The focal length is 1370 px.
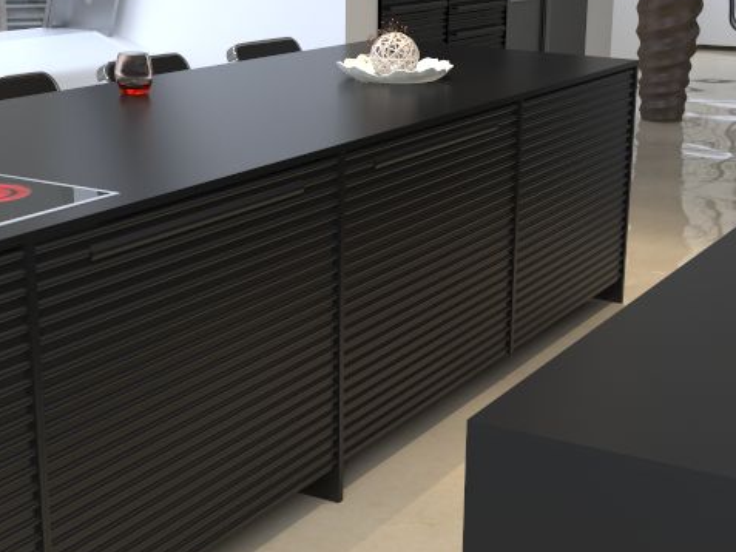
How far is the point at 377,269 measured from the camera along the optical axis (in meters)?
3.23

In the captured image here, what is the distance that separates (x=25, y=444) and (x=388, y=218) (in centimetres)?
121

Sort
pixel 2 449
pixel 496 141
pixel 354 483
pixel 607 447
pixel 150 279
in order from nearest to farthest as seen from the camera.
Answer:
pixel 607 447
pixel 2 449
pixel 150 279
pixel 354 483
pixel 496 141

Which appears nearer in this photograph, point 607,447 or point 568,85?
point 607,447

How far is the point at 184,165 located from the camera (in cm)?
273

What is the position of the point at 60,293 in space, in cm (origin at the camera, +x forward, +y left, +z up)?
(230, 51, -3)

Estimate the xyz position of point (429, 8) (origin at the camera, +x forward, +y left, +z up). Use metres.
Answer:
(6.15, -0.28, 1.21)

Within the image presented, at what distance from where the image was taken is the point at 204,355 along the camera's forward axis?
2672 millimetres

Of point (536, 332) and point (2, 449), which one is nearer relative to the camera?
point (2, 449)

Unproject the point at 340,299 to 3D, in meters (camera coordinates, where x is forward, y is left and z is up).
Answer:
(3.08, 0.06, -0.05)

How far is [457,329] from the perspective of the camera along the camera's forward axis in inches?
144

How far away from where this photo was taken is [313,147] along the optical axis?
294cm

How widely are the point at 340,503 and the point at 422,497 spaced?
196 millimetres

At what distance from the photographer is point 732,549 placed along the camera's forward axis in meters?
1.33

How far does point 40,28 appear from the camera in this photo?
20.7 ft

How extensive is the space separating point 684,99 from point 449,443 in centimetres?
554

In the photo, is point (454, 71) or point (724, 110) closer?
point (454, 71)

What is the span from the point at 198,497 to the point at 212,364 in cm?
27

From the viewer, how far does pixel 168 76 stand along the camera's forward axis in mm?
3965

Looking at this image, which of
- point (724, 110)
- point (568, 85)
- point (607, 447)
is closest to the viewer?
point (607, 447)

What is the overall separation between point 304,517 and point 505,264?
1078 millimetres

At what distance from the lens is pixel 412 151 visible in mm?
3278

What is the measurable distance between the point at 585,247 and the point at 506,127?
812 mm
